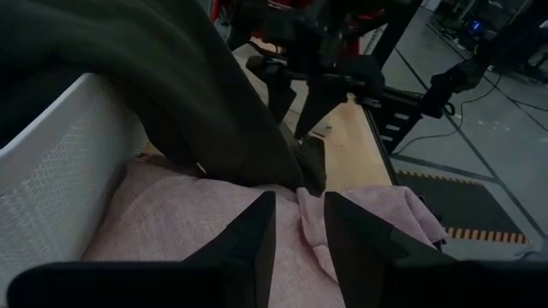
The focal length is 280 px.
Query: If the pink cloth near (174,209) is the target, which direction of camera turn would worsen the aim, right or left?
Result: Right
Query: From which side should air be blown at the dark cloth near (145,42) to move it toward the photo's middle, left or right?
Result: Left
